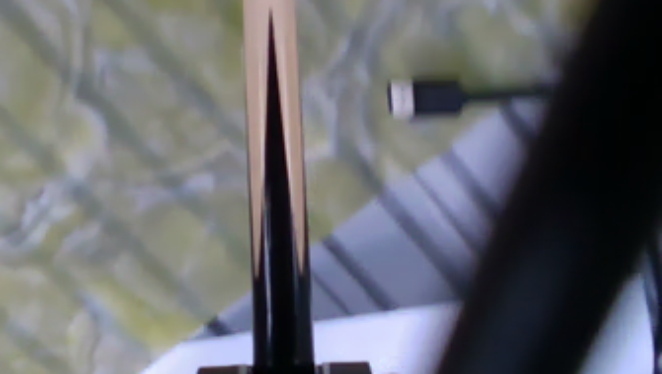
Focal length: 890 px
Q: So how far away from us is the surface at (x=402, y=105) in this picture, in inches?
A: Depth: 17in.
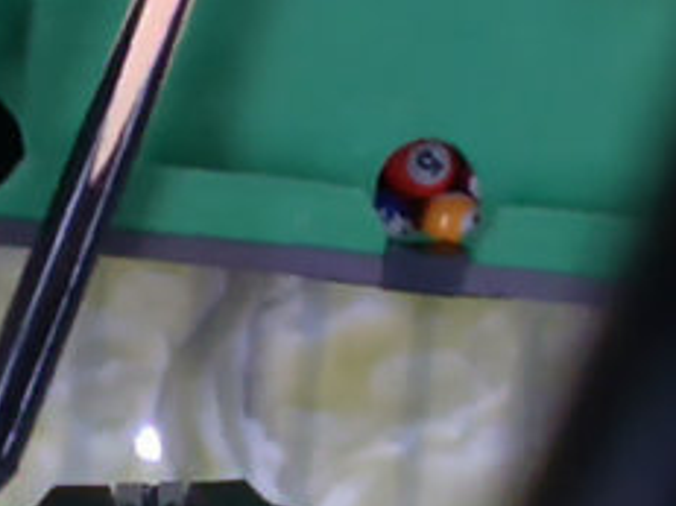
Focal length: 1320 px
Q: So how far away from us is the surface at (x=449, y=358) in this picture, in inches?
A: Depth: 19in.
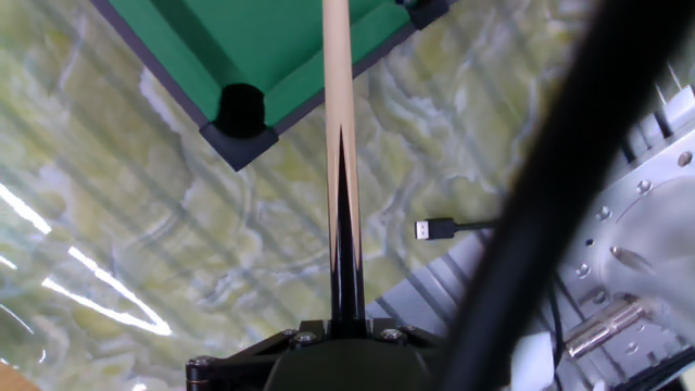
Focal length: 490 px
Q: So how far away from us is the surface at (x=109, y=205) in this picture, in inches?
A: Depth: 16in.
